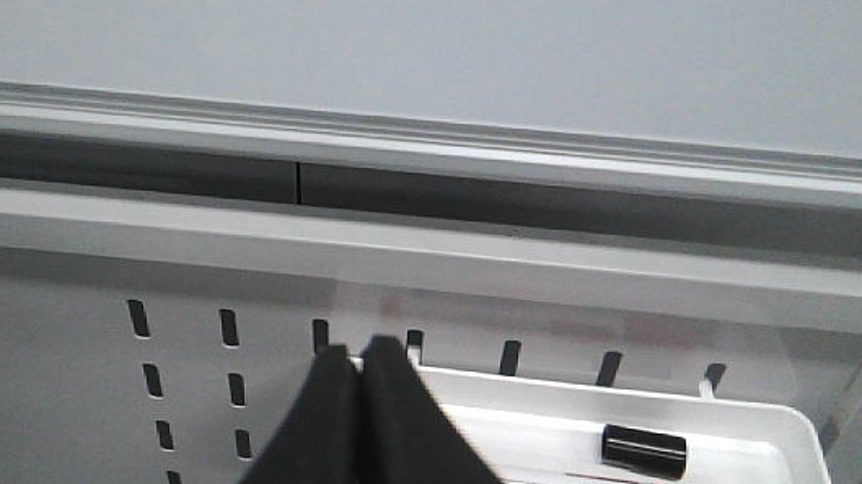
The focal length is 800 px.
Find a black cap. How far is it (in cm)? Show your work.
Position in the image: (647, 448)
Edges: (639, 473), (648, 431)
Span in pixels = √((648 − 639)² + (473 − 431)²) = 43 px
Physical span ≈ 1.7 cm
Depth = focal length × physical span ÷ span in pixels = 800 × 1.7 ÷ 43 = 31.6 cm
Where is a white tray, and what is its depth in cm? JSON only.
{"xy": [747, 422], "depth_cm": 34.6}
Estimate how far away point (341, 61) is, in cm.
26.1
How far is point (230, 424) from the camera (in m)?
0.397
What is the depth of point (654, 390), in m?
0.357
